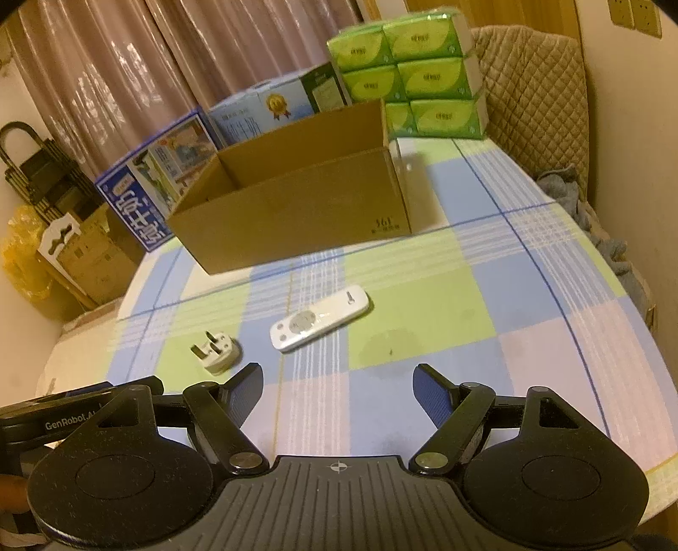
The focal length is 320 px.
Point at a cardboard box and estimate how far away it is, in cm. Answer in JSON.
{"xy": [314, 184], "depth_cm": 34.8}
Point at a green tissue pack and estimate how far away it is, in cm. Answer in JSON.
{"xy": [445, 77], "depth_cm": 42.5}
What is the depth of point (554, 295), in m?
0.265
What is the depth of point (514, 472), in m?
0.049
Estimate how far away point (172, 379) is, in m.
0.373
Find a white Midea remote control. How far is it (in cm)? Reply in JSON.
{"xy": [349, 303], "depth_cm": 33.9}
